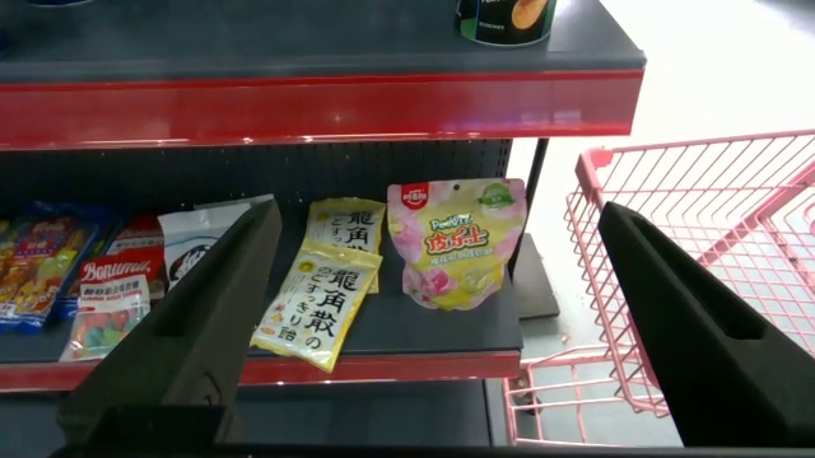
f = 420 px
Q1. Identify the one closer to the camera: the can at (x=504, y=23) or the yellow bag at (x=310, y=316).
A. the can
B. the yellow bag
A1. A.

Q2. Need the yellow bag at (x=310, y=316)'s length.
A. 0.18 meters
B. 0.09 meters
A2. A.

